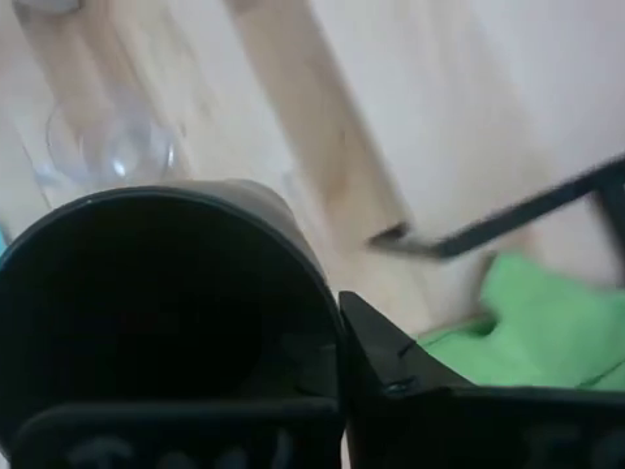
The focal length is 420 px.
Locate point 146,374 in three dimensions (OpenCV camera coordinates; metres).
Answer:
(-0.054, 0.046, 0.134)

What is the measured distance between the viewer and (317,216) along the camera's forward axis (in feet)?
1.25

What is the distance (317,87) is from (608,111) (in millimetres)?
222

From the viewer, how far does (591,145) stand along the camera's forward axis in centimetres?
24.3

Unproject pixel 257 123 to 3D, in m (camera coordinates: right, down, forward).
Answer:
(-0.050, -0.100, 0.380)

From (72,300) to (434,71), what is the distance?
8.36 inches

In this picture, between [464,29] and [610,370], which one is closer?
[464,29]

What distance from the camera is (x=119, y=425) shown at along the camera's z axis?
0.03 meters

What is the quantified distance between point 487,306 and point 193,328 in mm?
293

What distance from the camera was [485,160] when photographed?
239 millimetres

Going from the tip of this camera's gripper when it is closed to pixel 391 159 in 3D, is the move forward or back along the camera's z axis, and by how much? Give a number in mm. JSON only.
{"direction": "forward", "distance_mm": 127}

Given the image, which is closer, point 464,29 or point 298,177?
point 464,29

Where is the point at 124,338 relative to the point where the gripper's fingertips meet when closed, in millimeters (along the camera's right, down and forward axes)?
(-65, 15, 25)

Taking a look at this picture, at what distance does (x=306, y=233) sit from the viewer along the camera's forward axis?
381 mm

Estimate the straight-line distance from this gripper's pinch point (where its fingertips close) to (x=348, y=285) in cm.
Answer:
27.6

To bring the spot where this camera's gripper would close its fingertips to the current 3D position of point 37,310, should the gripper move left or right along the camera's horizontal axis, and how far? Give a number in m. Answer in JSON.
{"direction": "left", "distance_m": 0.075}

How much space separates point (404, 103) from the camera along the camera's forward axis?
237 millimetres

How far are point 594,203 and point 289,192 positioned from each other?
0.28 m

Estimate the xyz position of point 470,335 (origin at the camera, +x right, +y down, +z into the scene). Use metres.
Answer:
(0.138, 0.088, 0.379)

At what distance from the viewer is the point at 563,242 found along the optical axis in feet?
1.30

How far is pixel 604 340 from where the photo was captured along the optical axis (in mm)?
372

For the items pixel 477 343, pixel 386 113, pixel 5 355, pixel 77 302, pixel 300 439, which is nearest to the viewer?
pixel 300 439

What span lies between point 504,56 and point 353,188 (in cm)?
17.0

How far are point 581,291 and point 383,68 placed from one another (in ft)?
0.93

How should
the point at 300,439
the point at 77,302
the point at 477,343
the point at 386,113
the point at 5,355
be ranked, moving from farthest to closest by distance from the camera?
the point at 477,343 → the point at 386,113 → the point at 77,302 → the point at 5,355 → the point at 300,439

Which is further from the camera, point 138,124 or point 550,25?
point 138,124

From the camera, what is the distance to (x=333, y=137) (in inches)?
15.14
